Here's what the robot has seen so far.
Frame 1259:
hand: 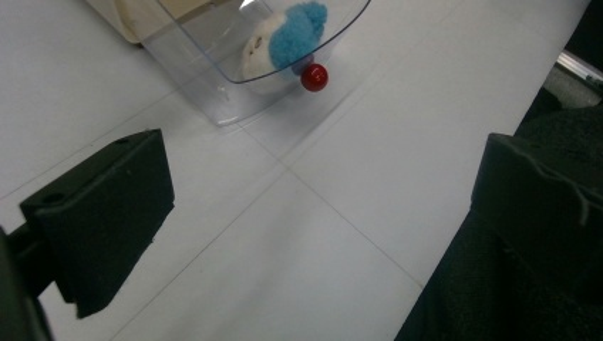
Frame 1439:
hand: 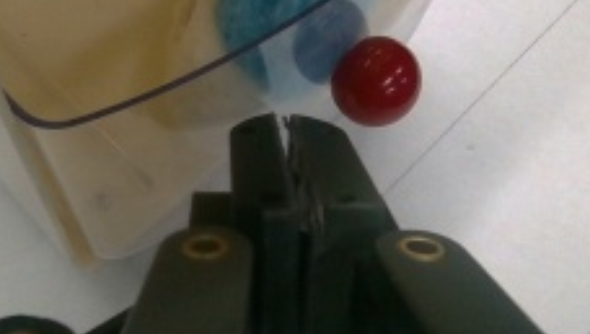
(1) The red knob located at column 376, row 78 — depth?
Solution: Depth: 11.0 cm.
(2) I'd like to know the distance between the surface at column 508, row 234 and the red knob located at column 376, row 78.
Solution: That's roughly 8.0 cm.
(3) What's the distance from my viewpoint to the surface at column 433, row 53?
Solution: I'd say 19.2 cm.
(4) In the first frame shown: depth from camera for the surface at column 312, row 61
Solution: 18.3 cm.
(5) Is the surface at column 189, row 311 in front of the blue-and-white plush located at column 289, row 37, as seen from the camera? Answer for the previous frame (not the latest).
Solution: Yep.
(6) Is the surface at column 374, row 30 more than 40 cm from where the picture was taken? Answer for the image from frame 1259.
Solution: Nope.
